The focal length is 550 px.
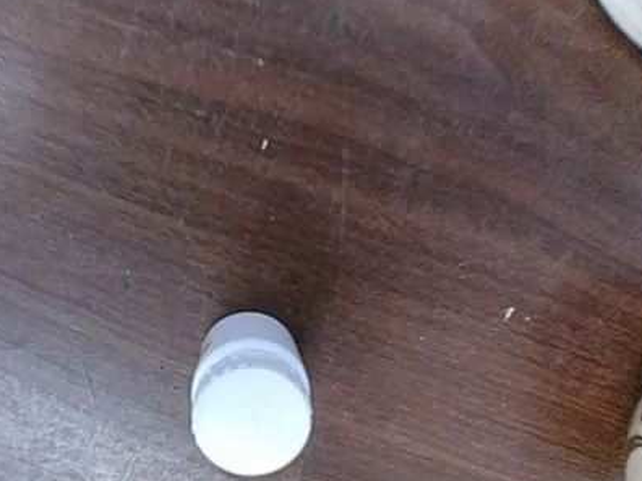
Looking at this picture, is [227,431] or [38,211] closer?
[227,431]

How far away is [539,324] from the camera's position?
19.8cm

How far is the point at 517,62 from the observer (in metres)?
0.190

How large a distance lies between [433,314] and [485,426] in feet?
0.169

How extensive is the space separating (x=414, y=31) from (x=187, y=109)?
0.083 m

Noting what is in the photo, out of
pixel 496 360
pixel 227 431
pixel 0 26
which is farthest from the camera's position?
pixel 496 360

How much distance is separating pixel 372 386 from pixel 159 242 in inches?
3.51

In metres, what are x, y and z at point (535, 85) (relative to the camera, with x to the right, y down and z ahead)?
(0.081, -0.058, 0.192)

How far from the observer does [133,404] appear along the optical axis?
17.9 cm

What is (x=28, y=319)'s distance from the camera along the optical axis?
0.562 ft

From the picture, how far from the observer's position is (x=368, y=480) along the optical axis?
0.193m

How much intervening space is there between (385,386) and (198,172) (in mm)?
99

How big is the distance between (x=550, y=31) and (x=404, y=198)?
0.296 feet

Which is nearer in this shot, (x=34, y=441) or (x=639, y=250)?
(x=34, y=441)

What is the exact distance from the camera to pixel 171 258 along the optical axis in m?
0.177

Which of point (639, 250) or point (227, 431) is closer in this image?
point (227, 431)

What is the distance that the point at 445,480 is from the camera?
0.198 metres

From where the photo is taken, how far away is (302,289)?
0.605ft

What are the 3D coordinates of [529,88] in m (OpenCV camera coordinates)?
(0.078, -0.057, 0.191)

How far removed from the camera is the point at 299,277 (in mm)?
184

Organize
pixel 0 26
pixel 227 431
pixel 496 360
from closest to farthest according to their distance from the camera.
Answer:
pixel 227 431
pixel 0 26
pixel 496 360

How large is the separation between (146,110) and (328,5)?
7.2cm

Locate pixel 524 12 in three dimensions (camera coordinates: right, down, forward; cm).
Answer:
(7.9, -8.7, 18.9)
